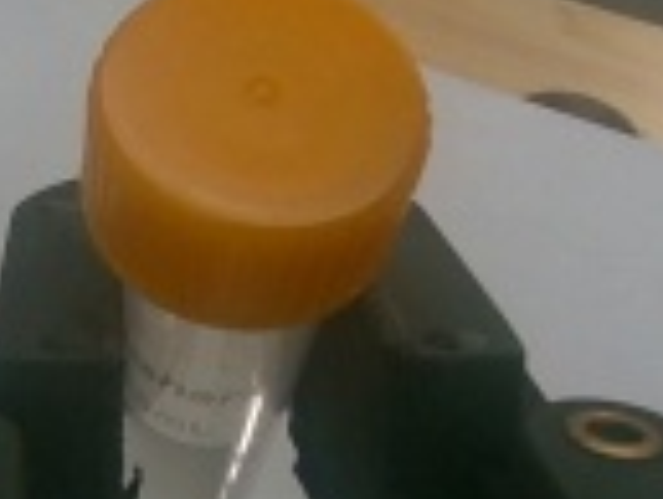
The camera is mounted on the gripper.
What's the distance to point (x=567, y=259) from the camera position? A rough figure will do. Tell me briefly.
Around 361 mm.
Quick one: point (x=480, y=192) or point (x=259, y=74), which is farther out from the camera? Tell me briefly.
Point (x=480, y=192) lies farther out.
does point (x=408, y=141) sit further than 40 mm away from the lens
yes
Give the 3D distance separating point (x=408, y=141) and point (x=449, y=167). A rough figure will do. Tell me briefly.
Best guess: 322 mm.
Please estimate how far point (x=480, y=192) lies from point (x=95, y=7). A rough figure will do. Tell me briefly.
Close to 162 mm.
